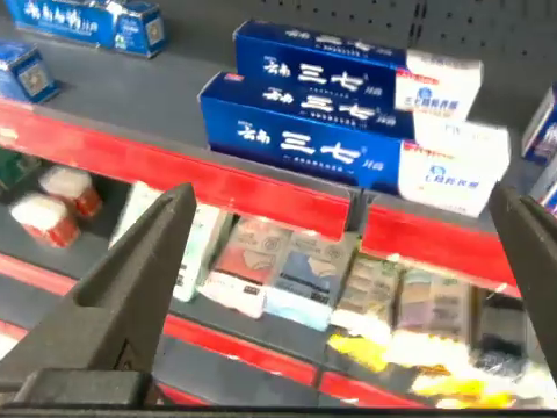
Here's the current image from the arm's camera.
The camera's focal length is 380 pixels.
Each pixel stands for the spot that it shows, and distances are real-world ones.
**Question:** Kindly provide the distance between point (85, 226) and point (427, 24).
**Answer:** approximately 697 millimetres

**Question:** What is the depth value of point (427, 24)?
**Answer:** approximately 450 millimetres

**Question:** Relative to the camera, is point (325, 72) nearer than point (338, 269)?
**Answer:** yes

**Question:** What distance is point (208, 116) from the camera at?
**Answer:** approximately 292 millimetres

**Question:** What depth does the camera see point (85, 226) at?
**Answer:** approximately 789 millimetres

**Question:** How far back from the lens is point (187, 387)?
**Answer:** approximately 945 millimetres

